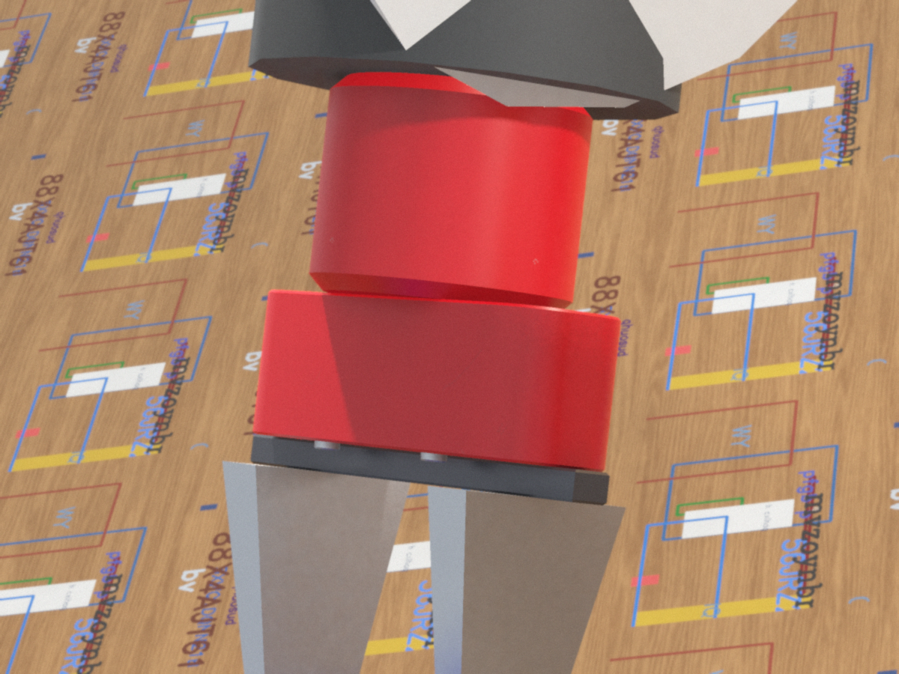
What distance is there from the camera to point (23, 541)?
2.935 metres

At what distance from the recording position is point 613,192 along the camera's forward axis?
3.114m

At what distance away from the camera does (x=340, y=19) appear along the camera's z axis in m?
0.686

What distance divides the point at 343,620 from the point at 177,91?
8.922ft

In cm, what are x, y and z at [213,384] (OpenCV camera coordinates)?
(-19.2, 3.9, 304.0)

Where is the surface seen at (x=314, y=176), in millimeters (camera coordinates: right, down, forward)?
(-118, -140, 3257)

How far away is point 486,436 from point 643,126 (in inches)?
99.03

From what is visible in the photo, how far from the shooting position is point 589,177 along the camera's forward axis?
314.1 centimetres

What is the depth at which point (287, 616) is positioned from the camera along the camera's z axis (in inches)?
28.86

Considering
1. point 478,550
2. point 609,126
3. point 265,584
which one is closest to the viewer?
point 478,550

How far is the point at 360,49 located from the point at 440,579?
3.86 inches

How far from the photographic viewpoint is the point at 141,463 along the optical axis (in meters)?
2.977

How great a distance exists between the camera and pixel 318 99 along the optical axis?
132.27 inches

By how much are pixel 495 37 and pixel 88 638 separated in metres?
2.171

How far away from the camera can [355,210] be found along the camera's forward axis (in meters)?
0.700

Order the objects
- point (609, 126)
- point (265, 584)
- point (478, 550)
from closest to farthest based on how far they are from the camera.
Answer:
point (478, 550) → point (265, 584) → point (609, 126)

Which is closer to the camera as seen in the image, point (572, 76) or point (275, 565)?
point (572, 76)

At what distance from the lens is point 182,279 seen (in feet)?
10.429

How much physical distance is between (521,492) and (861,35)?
8.405 ft

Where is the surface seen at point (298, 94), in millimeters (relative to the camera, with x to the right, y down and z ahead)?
(-136, -219, 3375)

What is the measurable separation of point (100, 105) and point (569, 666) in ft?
9.164

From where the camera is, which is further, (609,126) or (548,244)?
(609,126)
